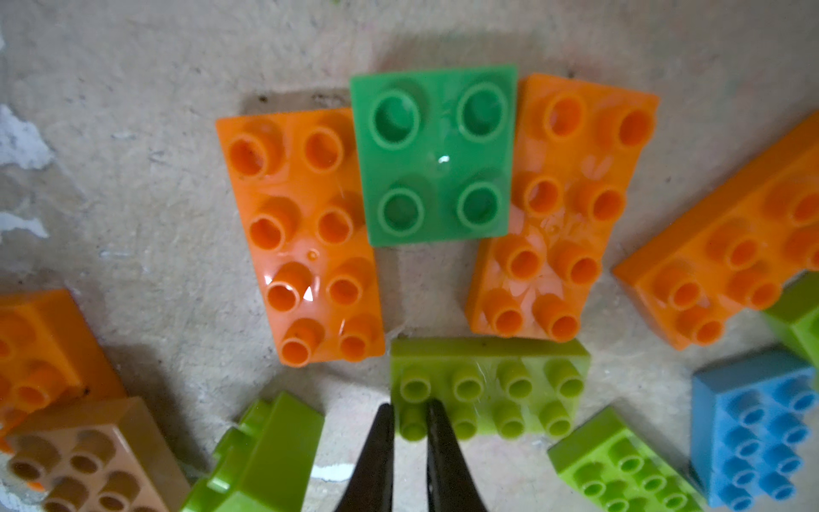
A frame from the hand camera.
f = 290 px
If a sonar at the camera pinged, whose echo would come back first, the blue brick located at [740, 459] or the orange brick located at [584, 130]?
the orange brick

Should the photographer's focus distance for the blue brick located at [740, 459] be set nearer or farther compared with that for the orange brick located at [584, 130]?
farther

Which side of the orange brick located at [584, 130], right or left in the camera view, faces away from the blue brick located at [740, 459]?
left

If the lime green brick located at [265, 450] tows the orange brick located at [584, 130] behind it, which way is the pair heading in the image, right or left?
left

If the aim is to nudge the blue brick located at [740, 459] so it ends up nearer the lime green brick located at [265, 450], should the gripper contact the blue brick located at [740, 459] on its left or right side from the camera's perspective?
right

